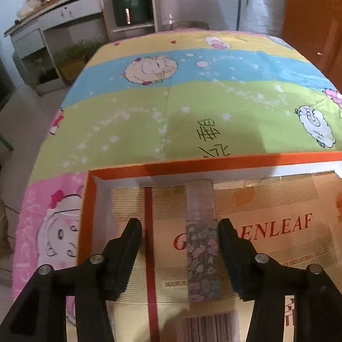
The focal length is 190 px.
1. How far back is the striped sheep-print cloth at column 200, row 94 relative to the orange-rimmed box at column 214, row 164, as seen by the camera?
About 0.088m.
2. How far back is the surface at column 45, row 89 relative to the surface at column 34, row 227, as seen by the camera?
About 1.155m.
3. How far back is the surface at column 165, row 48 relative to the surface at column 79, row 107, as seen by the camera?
About 0.075m.
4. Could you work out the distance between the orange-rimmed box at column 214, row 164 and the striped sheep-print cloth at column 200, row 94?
About 0.125m.
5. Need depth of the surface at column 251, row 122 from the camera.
About 0.180m.
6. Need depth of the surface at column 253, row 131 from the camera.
About 0.173m.
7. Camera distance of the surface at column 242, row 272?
About 0.068m.
